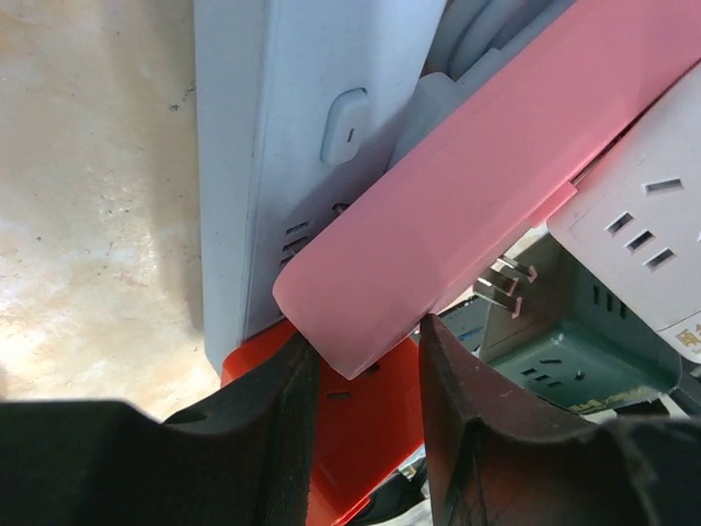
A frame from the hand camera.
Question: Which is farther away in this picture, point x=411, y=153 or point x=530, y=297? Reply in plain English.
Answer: Point x=530, y=297 is deeper.

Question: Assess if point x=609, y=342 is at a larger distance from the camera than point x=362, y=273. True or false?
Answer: true

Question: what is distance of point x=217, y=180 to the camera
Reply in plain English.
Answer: 4.5 in, roughly.

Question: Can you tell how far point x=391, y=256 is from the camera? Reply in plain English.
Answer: The camera is 4.6 in from point x=391, y=256.

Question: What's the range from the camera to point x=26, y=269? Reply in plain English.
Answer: That's 5.3 in.

